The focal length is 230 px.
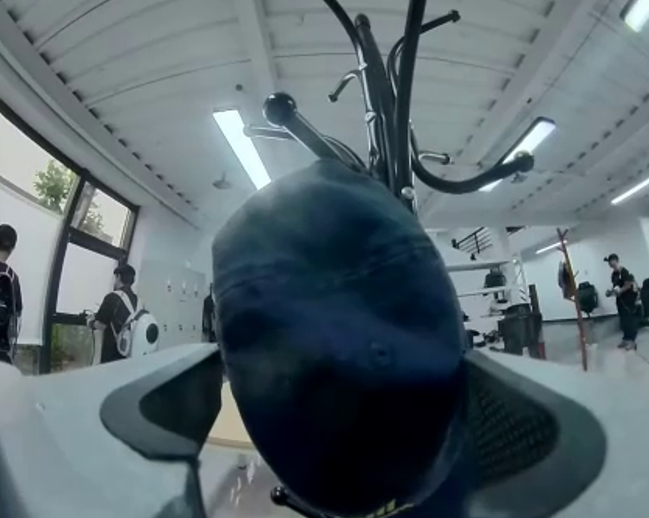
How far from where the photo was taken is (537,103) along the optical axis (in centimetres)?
130.2

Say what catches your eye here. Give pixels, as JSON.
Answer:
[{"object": "cap", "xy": [340, 346]}]

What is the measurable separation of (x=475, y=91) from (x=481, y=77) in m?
0.143

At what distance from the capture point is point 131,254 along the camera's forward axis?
2501 mm

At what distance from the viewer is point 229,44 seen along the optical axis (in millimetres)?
1106

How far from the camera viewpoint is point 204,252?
398.4 centimetres

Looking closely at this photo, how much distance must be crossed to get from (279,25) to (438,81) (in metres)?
1.197

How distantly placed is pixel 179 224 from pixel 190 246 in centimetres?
42.6

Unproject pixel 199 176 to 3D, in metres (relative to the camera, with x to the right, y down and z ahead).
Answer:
(-1.550, -0.984, 2.618)

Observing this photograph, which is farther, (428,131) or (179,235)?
(179,235)

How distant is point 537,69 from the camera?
35.95 inches

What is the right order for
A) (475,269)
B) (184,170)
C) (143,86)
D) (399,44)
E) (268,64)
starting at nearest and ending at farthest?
(399,44)
(268,64)
(143,86)
(184,170)
(475,269)

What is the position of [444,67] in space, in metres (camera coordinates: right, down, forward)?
(0.844, -1.361, 1.226)

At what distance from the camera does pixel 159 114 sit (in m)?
1.615

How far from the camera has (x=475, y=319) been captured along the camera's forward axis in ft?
9.981

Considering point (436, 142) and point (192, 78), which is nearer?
point (192, 78)

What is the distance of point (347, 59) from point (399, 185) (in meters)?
1.677

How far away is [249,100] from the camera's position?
1.579 metres
